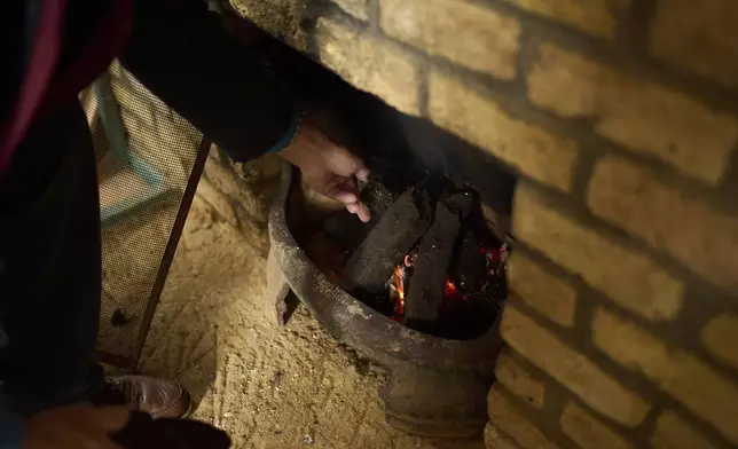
- Out of the surface at (32, 292) and the wire mesh screen at pixel (136, 202), which is closer in?
1. the surface at (32, 292) 2. the wire mesh screen at pixel (136, 202)
- 1. the surface at (32, 292)
- Is the surface at (88, 301) nearer the camera than the yellow brick at pixel (636, 112), or is it the reverse?
1. the surface at (88, 301) 2. the yellow brick at pixel (636, 112)
- 2. the yellow brick at pixel (636, 112)
- I'm wondering how far the wire mesh screen at pixel (136, 202) is from the yellow brick at pixel (636, 112).
1. 1.84 metres 2. 0.42 metres 3. 3.84 metres 4. 0.88 metres
- 4. 0.88 metres
- What's the depth of the surface at (720, 187) in this frame?
1. 7.38 metres 2. 1.08 metres 3. 3.89 metres 4. 2.05 metres
- 2. 1.08 metres
- I want to know how far the surface at (591, 17) is from the camera.
1. 2.18 metres 2. 4.34 metres 3. 8.64 metres 4. 1.10 metres
- 4. 1.10 metres
